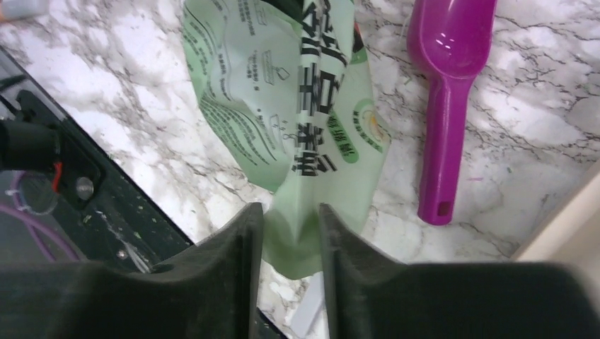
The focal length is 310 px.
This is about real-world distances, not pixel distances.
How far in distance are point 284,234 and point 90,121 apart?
388mm

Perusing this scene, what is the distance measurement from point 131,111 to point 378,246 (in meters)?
0.33

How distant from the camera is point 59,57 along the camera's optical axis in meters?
0.42

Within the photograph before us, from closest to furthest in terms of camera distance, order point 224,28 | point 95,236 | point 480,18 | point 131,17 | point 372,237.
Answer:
point 224,28 → point 480,18 → point 372,237 → point 131,17 → point 95,236

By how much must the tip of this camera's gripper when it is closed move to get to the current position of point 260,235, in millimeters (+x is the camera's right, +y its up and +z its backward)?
(-11, -6, 32)

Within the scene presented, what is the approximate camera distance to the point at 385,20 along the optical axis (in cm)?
27.1

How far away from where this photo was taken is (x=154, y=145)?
364 millimetres

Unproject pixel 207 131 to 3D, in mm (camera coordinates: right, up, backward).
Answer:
(-103, 44, -338)

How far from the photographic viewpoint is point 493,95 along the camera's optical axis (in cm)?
24.4

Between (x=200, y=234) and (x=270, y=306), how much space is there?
4.33 inches

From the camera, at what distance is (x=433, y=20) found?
23.6 cm

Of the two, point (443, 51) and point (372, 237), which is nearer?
point (443, 51)

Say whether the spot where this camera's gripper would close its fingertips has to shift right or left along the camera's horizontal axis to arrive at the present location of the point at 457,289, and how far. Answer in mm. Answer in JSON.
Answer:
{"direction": "right", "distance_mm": 22}

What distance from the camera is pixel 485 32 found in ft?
0.74

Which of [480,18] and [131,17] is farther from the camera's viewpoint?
[131,17]

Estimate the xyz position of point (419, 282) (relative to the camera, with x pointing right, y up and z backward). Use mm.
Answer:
(13, -12, -33)

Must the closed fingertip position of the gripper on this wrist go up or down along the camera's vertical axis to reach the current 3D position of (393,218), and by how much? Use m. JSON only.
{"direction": "down", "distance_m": 0.023}

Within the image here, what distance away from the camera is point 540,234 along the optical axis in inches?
6.60

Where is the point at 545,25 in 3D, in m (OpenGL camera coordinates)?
(0.186, 0.111, -0.232)

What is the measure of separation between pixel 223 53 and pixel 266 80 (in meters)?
0.04

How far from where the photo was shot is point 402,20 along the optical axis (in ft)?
0.87

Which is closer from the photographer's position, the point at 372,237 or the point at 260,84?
the point at 260,84

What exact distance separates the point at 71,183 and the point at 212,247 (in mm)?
421

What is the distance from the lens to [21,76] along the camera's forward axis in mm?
442

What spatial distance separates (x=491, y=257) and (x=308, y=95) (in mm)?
215

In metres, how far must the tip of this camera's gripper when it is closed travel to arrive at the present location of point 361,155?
0.06

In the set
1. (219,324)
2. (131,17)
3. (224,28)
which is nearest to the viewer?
(219,324)
